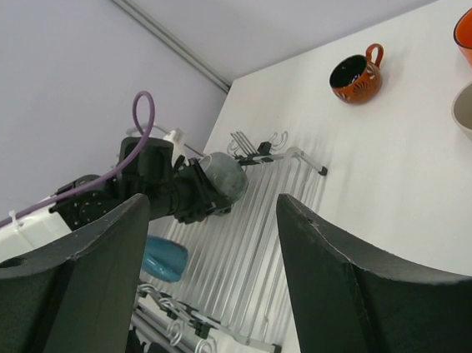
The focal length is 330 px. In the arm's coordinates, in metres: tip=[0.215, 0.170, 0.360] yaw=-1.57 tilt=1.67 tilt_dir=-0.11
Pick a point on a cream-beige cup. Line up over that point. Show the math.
Cream-beige cup: pixel (469, 107)
Where the gripper would land: below the image
Offset right in the image ≈ 0.138 m
Offset up in the image ≈ 0.201 m
Image right, in the arm's axes = (cos(yaw), sin(yaw)) = (cos(-1.57), sin(-1.57)) = (0.001, -1.000)
Image up, in the arm's axes = (-sin(yaw), cos(yaw)) = (1.000, 0.001)
Move = offset right · image right + offset up · image up = 0.138 · (0.001, -1.000) + 0.201 · (1.000, 0.001) = (0.201, -0.138) m
New position = tip + move = (0.215, 0.170) + (0.201, -0.138) = (0.416, 0.032) m
Length of the move = √(0.201² + (-0.138)²) = 0.244 m
Lined up already (within 0.02 m)? 0.244 ≥ 0.02, so no
